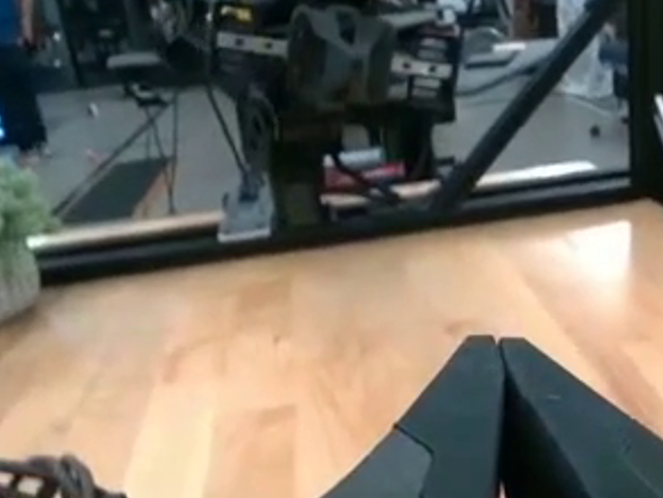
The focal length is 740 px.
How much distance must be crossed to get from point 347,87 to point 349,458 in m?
0.247

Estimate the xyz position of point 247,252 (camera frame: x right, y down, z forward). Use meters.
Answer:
(-0.079, 0.003, 0.729)

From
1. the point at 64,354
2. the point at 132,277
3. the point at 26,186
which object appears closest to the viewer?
the point at 64,354

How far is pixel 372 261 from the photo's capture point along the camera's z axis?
2.214 feet

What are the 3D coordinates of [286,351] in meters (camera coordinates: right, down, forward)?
(-0.031, 0.074, 0.532)

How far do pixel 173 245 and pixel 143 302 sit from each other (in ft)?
0.319

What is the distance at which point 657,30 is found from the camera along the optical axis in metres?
0.673

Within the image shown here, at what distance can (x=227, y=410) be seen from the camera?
467 mm

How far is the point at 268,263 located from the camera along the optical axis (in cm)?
70.7

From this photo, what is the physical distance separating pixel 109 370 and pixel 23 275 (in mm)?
150

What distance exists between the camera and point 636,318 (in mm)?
495

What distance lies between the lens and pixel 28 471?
23.7cm

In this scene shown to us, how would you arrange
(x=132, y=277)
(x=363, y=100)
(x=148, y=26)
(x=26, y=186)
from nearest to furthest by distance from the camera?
(x=363, y=100), (x=26, y=186), (x=132, y=277), (x=148, y=26)

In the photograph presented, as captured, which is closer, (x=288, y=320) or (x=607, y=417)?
(x=607, y=417)

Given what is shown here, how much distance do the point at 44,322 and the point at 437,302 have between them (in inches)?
13.01

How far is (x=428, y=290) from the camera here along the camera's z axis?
0.595 metres

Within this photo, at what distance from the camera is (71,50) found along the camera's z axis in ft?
17.415

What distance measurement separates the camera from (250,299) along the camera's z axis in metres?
0.629

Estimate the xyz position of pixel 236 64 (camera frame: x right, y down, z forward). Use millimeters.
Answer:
(-66, -132, 537)

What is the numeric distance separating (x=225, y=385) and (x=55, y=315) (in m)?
0.231

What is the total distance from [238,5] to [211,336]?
0.244 meters

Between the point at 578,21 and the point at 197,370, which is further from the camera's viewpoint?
the point at 578,21

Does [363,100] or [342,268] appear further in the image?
[342,268]
